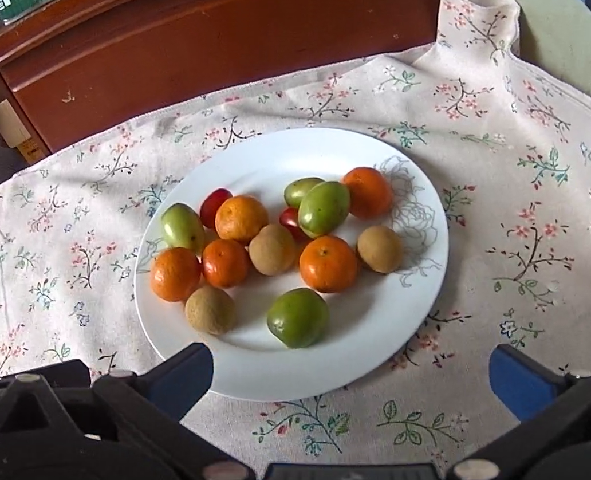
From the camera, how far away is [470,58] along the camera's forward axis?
32.1cm

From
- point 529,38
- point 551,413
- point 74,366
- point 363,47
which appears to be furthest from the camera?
point 363,47

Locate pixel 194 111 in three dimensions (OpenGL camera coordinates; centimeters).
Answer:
(-9.8, 12.1, -38.7)

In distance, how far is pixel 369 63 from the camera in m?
0.364

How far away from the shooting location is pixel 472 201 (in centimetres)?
26.7

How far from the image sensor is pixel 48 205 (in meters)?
0.380

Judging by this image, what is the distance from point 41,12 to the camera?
27.3 centimetres

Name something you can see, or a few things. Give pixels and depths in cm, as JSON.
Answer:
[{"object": "brown wooden cabinet", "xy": [219, 11], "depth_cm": 31.8}, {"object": "white plate", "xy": [253, 366], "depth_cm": 22.4}]

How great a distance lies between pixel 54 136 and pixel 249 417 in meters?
0.355

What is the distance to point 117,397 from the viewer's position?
7.9 centimetres

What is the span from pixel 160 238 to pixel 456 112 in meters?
0.249

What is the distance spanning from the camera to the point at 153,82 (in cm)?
36.6

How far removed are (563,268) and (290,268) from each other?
16.8 centimetres

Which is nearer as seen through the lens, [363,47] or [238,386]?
[238,386]

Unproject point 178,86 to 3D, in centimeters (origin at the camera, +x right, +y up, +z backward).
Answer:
(-11.3, 14.3, -37.4)

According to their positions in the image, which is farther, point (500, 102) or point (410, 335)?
point (500, 102)

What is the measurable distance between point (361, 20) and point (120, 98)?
0.235 meters

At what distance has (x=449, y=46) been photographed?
33.4 centimetres
